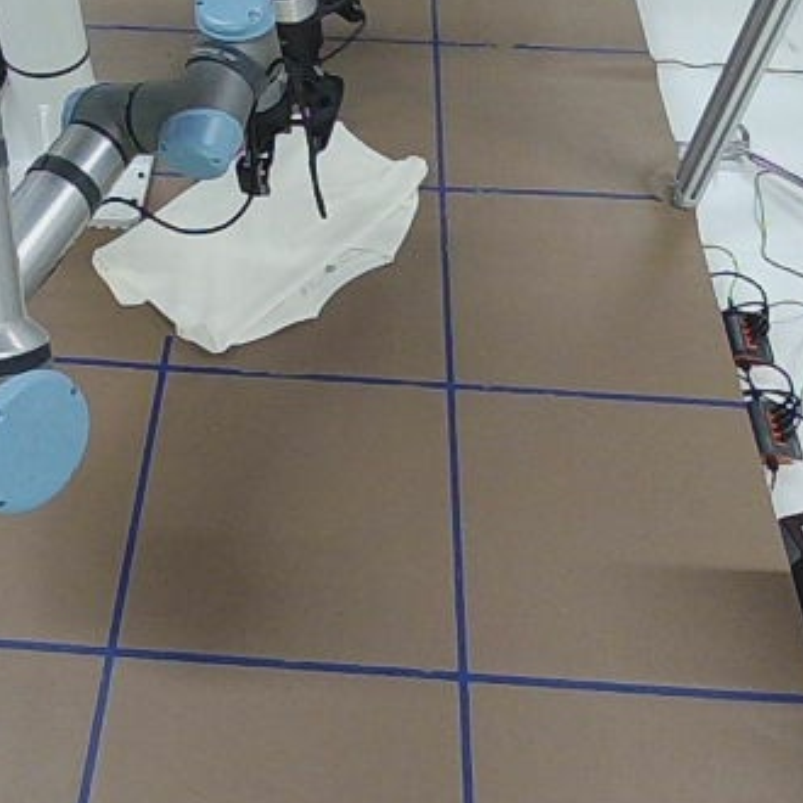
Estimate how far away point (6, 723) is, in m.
0.978
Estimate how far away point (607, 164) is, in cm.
149.8
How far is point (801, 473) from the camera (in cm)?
127.5
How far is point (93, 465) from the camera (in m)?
1.158
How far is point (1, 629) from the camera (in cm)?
103.4
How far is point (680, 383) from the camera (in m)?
1.239
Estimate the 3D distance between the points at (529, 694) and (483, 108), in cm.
103.2
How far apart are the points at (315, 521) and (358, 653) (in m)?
0.173
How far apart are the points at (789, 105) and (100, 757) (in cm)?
172.1
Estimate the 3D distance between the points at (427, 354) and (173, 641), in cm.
53.0
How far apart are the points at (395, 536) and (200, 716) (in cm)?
31.4
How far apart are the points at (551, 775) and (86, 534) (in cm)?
59.3
